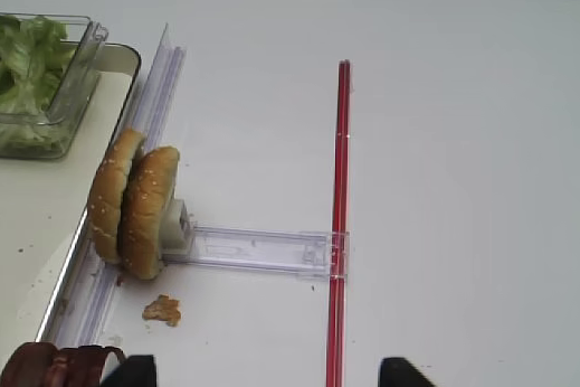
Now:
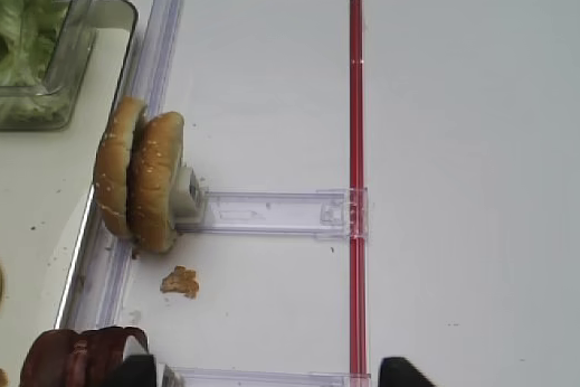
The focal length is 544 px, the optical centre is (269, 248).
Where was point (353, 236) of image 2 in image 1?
[334, 276]
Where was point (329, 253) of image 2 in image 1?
[309, 291]
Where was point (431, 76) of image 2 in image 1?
[412, 137]
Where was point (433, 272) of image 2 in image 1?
[408, 315]
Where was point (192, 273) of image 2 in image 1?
[175, 302]
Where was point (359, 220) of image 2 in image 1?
[340, 262]
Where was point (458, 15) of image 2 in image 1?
[438, 85]
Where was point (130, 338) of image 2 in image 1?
[110, 355]
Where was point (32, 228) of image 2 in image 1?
[20, 250]
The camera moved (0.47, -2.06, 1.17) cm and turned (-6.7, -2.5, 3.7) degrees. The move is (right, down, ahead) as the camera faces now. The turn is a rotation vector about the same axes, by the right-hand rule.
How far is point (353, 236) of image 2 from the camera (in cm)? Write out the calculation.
Same point in image 1: (334, 276)
Lens distortion: small
Corrected for the turn = (334, 276) rotated by (6.7, 2.5, -3.7) degrees = (358, 207)
Parallax in y = 207 - 236 = -29 px
Pixels from centre = 207 - 248 = -41 px
Depth = (focal length * move down - pixels from centre * move ahead) / parallax = (544 * (-2.06) - (-41) * 1.17) / (-29) = (-1120.64 - (-47.97)) / (-29) = -1072.67 / (-29) = 37.0 cm
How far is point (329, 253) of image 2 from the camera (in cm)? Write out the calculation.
Same point in image 1: (309, 291)
Lens distortion: small
Corrected for the turn = (309, 291) rotated by (6.7, 2.5, -3.7) degrees = (334, 224)
Parallax in y = 224 - 253 = -29 px
Pixels from centre = 224 - 248 = -24 px
Depth = (focal length * move down - pixels from centre * move ahead) / parallax = (544 * (-2.06) - (-24) * 1.17) / (-29) = (-1120.64 - (-28.08)) / (-29) = -1092.56 / (-29) = 37.7 cm
